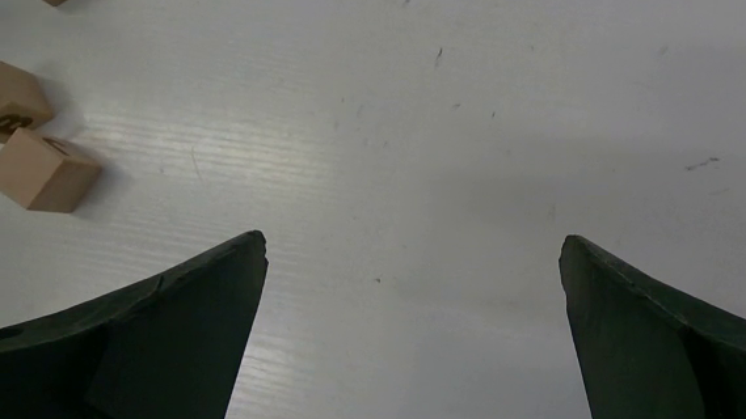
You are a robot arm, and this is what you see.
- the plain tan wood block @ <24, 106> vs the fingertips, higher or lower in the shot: higher
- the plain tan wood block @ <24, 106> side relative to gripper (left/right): left
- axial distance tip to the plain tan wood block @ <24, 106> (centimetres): 11
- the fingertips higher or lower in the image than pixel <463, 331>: higher
